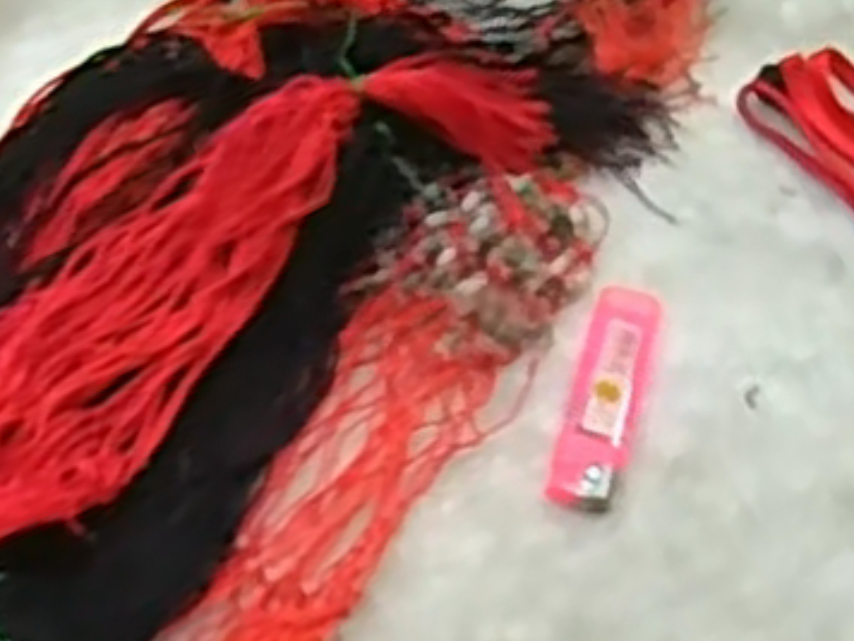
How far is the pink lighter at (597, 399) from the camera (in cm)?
54.2
